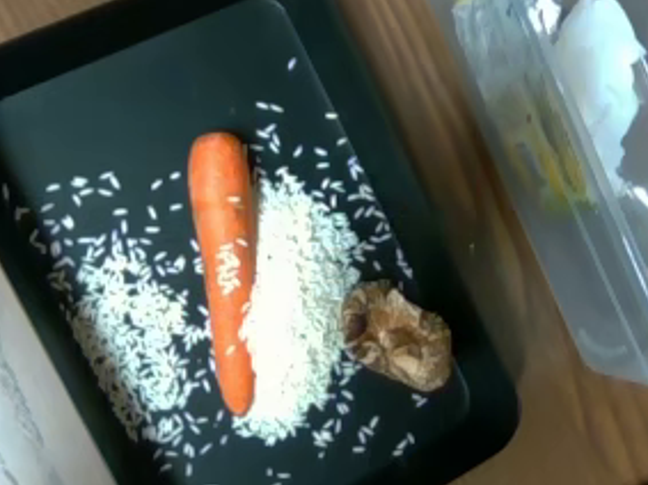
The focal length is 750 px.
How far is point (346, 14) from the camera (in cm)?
40.0
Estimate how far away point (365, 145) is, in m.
0.388
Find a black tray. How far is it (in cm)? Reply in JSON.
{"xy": [83, 99], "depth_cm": 36.4}
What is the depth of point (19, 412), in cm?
35.4
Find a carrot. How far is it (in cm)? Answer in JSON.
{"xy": [220, 184], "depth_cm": 35.3}
